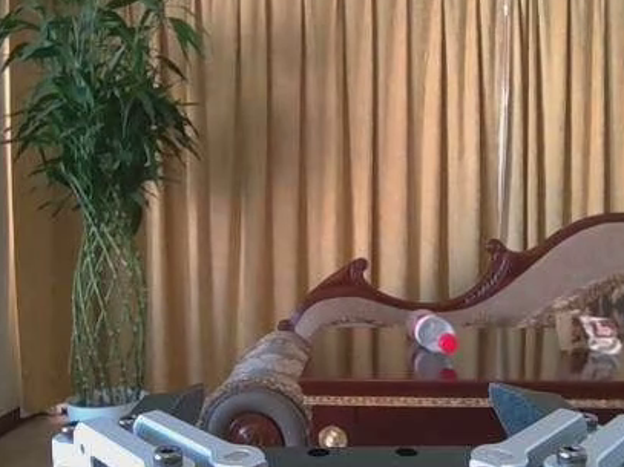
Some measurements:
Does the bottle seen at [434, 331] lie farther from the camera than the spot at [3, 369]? no
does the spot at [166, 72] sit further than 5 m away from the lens no
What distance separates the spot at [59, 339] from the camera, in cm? 317.1 cm
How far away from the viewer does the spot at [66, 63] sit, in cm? 231.0 cm
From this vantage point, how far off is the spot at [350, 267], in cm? 252.1 cm
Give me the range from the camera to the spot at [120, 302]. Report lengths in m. 2.447 m
